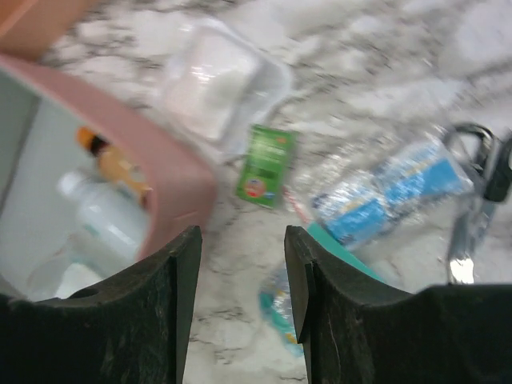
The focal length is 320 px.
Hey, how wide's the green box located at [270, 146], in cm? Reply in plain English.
For the green box located at [270, 146], the width is 3.1 cm.
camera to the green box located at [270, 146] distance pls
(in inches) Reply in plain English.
In this image, the depth of the green box located at [270, 146] is roughly 9.1 in.
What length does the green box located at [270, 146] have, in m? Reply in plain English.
The estimated length of the green box located at [270, 146] is 0.056 m.
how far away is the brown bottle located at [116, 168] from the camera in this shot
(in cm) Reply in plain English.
The range from the camera to the brown bottle located at [116, 168] is 23.7 cm.
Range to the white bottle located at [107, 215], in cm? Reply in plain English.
The estimated depth of the white bottle located at [107, 215] from the camera is 24.6 cm.
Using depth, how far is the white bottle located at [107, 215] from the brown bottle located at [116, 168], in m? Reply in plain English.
A string stretched from the white bottle located at [107, 215] to the brown bottle located at [116, 168] would measure 0.039 m.
